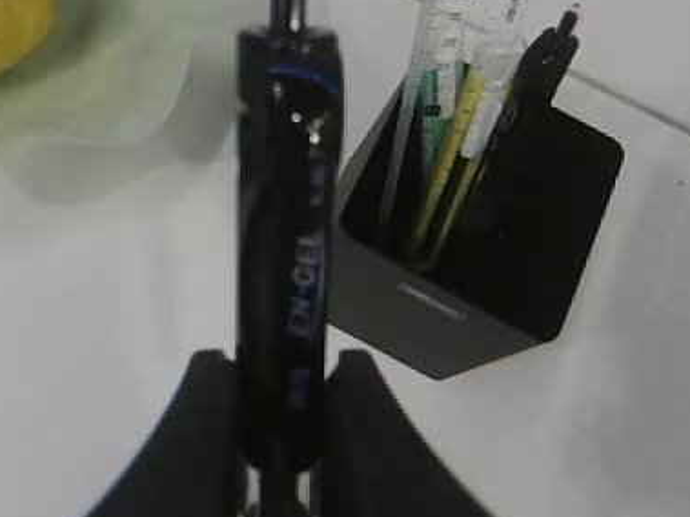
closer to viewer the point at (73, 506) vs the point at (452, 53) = The point at (452, 53).
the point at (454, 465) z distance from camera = 362 mm.
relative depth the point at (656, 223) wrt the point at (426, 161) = 91 mm.
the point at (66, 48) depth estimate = 370 mm.
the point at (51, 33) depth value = 370 mm.
